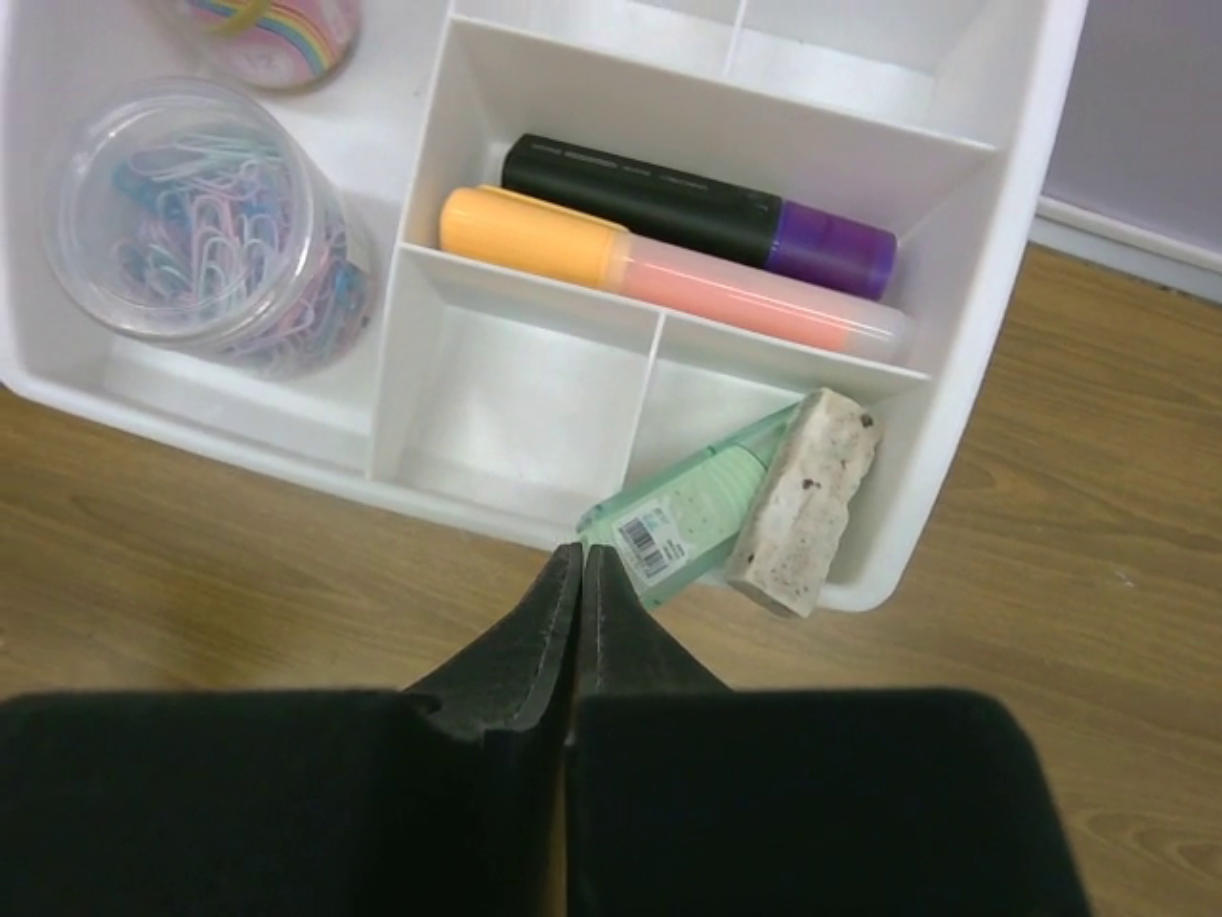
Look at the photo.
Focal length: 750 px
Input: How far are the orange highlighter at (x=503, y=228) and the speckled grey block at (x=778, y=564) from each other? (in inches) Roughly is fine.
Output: The distance from the orange highlighter at (x=503, y=228) to the speckled grey block at (x=778, y=564) is 4 inches.
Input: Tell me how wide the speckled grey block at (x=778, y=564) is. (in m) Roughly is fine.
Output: The speckled grey block at (x=778, y=564) is roughly 0.02 metres across.
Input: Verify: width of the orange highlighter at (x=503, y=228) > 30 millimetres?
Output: nope
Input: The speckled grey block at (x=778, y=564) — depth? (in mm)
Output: The speckled grey block at (x=778, y=564) has a depth from the camera of 167 millimetres.
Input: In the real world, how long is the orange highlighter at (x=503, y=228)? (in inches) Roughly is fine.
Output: Lengthwise, the orange highlighter at (x=503, y=228) comes in at around 4 inches.
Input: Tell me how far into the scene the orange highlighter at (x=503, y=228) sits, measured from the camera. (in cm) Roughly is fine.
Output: Along the camera's viewing axis, the orange highlighter at (x=503, y=228) is 17 centimetres out.
